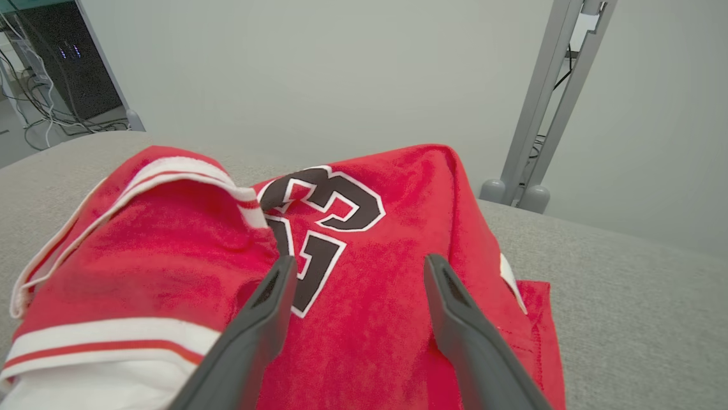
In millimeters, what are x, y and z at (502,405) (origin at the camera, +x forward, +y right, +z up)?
(57, 27, -38)

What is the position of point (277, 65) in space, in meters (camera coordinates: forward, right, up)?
(0.618, -0.164, 0.263)

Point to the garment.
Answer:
[369, 301]

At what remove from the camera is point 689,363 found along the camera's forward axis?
6.59 inches

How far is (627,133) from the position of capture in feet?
1.50

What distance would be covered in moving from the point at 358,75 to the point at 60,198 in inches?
17.72

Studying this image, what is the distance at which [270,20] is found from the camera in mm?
577

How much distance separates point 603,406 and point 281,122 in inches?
26.72

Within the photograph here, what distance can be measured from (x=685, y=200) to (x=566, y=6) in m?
0.33

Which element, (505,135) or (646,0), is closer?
(646,0)

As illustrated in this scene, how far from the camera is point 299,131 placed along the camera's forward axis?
2.243 ft

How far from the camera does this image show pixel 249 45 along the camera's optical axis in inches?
24.38

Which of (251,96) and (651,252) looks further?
(251,96)

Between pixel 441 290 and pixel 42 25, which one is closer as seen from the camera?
pixel 441 290

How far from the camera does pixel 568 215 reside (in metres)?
0.55

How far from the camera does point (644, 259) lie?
0.24 m

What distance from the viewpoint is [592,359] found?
0.17 metres

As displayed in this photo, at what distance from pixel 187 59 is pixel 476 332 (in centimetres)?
82.6
